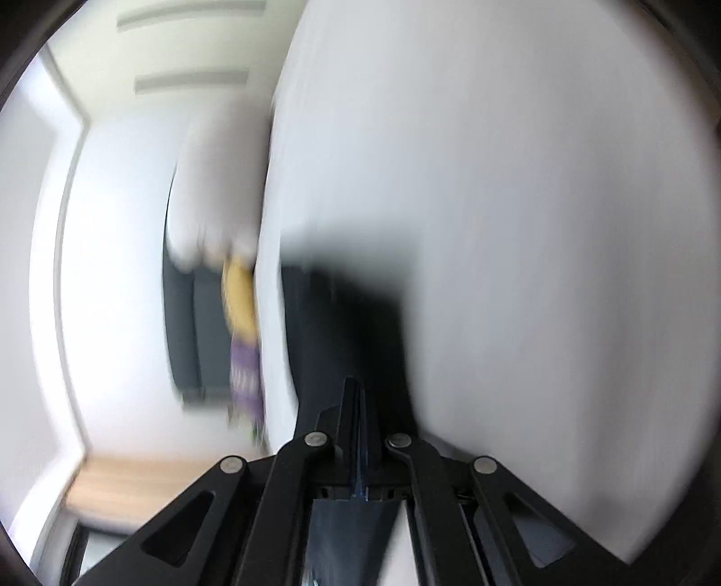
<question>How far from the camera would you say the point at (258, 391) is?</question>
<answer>1.32 m</answer>
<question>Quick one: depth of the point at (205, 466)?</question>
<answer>2.11 m</answer>
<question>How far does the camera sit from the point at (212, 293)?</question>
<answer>2.02 m</answer>
